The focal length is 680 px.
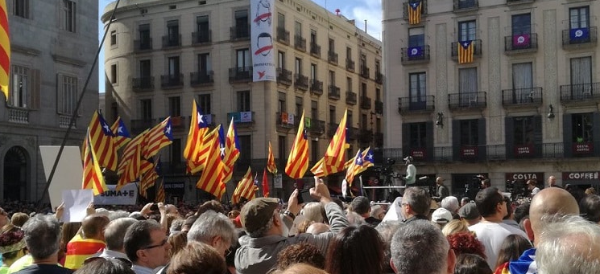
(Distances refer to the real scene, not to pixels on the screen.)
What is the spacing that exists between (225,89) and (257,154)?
183 inches

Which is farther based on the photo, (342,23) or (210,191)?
(342,23)

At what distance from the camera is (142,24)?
44.2 metres

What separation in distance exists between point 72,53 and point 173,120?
1037 cm

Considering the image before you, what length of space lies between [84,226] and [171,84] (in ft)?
121

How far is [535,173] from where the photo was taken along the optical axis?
33866mm

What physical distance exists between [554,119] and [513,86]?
8.61 ft

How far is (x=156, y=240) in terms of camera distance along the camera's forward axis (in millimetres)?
4871

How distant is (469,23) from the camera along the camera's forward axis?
3591cm

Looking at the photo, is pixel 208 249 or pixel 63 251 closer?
pixel 208 249

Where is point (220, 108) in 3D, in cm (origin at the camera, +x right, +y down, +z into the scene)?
(-483, -171, 4116)

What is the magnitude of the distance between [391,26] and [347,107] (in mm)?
11333

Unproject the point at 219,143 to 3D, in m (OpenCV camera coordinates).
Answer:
(-2.11, 0.17, 17.78)

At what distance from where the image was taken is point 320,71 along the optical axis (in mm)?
45286

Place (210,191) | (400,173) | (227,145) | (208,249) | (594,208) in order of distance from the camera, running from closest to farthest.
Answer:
(208,249) → (594,208) → (210,191) → (227,145) → (400,173)

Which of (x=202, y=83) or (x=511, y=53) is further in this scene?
(x=202, y=83)

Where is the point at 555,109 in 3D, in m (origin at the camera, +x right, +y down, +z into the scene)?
(12.79, -1.37, 34.03)

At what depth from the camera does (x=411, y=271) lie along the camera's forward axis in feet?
9.82

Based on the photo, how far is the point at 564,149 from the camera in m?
33.6

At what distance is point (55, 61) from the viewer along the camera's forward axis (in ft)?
102

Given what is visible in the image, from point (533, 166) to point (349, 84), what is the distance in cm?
1808

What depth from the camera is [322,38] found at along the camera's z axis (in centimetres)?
4573

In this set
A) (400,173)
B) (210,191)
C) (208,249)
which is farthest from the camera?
(400,173)
